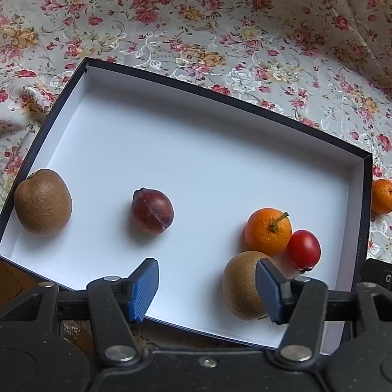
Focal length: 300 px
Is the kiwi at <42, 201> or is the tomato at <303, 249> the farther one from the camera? The tomato is farther.
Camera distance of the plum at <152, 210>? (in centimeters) Estimated at 24 cm.
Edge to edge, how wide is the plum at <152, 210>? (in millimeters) 37 mm
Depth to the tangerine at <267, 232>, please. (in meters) 0.25 m.
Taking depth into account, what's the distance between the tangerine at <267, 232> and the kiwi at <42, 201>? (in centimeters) Around 19 cm, point to point.
